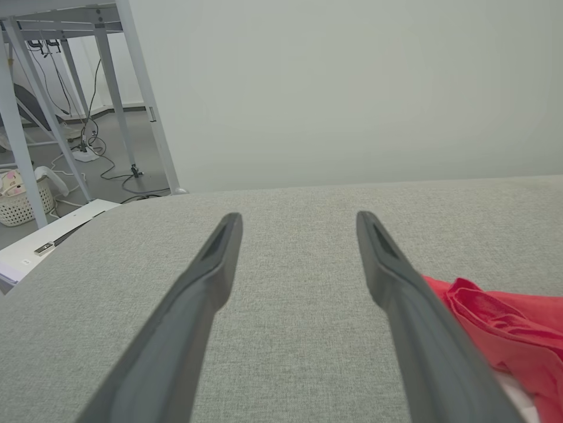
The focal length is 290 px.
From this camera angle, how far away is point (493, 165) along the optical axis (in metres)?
0.593

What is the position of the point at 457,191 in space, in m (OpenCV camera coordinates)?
(0.241, -0.027, 0.382)

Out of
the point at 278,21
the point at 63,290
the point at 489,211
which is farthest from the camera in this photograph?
the point at 278,21

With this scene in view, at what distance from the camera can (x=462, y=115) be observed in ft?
1.787

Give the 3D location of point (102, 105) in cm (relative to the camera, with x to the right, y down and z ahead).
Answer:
(-143.4, -85.3, 225.7)

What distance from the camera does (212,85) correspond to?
22.25 inches

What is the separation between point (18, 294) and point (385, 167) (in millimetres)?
627

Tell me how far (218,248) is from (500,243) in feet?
1.010

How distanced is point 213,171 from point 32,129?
2.040 metres

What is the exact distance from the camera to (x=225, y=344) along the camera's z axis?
21.8 centimetres

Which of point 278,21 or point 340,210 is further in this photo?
point 278,21

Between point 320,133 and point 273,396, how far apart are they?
19.89 inches

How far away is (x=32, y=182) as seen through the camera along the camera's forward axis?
84.2 cm

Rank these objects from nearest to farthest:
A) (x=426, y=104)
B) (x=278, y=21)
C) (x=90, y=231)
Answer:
(x=90, y=231) < (x=278, y=21) < (x=426, y=104)

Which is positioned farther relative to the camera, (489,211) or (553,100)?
(553,100)

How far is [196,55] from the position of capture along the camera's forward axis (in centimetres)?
53.8

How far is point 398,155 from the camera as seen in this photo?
60.4 cm

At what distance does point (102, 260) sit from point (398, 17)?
578mm

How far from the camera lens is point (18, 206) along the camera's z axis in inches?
40.10

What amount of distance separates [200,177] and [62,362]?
50.7cm

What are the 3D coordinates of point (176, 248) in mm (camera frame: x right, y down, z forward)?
(-117, 41, 321)

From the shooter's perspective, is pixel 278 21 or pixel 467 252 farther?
pixel 278 21

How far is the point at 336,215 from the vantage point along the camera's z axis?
0.348 metres
